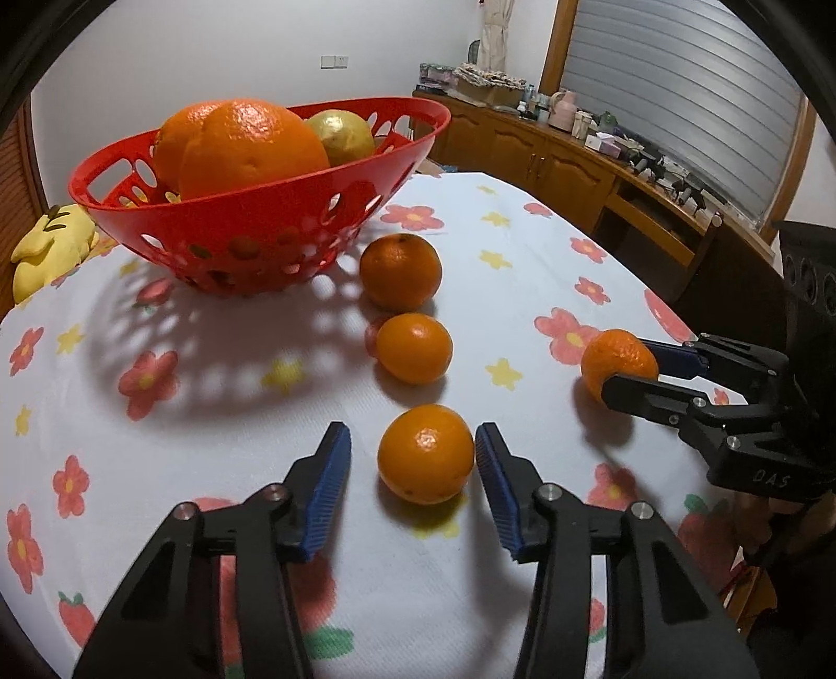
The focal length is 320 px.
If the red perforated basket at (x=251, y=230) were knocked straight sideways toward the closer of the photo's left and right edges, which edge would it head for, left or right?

Left

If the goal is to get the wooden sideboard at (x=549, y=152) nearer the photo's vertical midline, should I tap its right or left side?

Right

